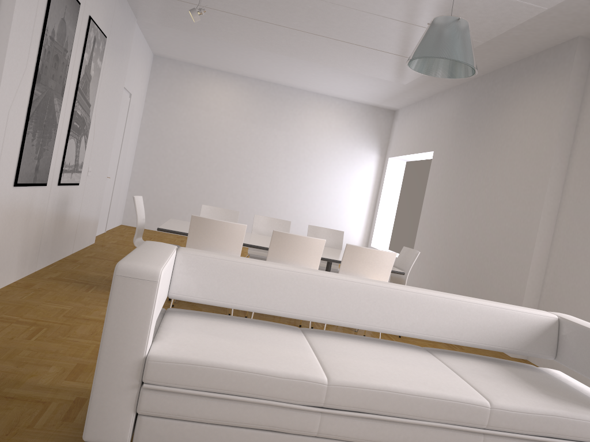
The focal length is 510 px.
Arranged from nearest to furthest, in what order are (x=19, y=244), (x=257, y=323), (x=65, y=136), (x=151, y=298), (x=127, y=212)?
1. (x=151, y=298)
2. (x=257, y=323)
3. (x=19, y=244)
4. (x=65, y=136)
5. (x=127, y=212)

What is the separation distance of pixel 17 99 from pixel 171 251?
7.46 feet

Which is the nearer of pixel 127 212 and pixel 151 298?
pixel 151 298

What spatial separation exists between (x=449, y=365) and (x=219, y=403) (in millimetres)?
1291

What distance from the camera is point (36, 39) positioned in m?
4.05

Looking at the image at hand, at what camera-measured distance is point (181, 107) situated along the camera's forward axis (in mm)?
10449

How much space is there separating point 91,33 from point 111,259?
9.07ft

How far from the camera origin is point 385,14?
5.41 m

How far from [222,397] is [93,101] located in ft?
15.8

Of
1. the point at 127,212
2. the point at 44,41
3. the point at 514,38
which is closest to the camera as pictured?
the point at 44,41

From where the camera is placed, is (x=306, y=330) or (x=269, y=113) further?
(x=269, y=113)

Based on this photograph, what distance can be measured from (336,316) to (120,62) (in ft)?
18.3

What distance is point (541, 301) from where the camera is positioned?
5.46m

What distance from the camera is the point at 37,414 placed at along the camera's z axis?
2403 mm

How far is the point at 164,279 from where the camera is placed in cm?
220

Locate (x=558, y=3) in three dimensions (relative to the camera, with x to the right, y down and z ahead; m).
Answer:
(2.47, -1.94, 4.79)

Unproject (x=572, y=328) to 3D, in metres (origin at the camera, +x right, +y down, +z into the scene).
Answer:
(1.57, 0.67, 2.90)

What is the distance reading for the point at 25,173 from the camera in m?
4.31

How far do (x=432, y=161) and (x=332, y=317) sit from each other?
6.35 meters

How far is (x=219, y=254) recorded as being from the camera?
2749 millimetres

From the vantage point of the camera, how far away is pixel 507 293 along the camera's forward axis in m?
5.79

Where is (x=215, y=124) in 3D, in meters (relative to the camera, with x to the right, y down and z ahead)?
(-1.64, -1.79, 10.57)

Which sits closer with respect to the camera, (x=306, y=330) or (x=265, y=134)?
(x=306, y=330)
